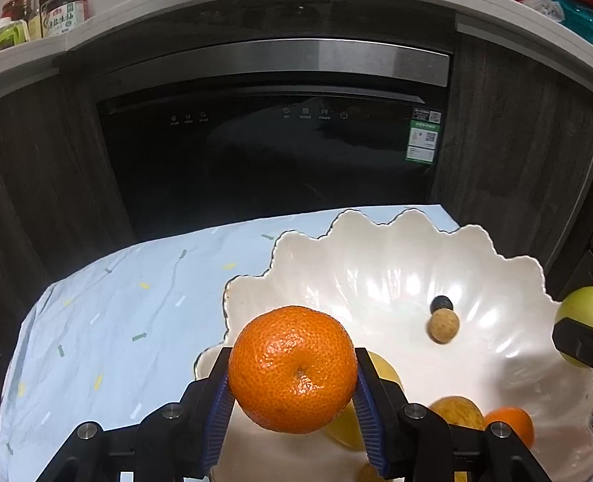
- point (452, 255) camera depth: 0.244 m.
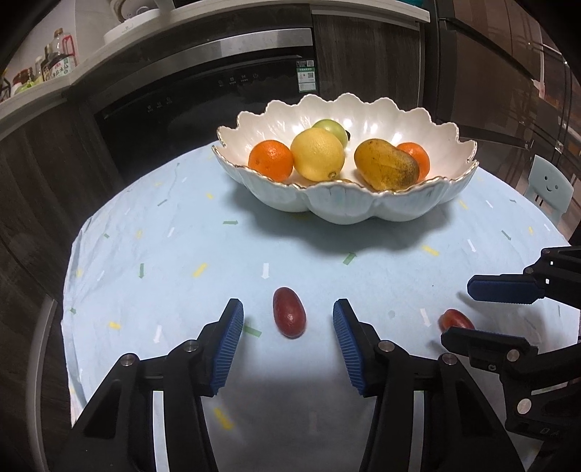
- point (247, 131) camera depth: 0.247 m.
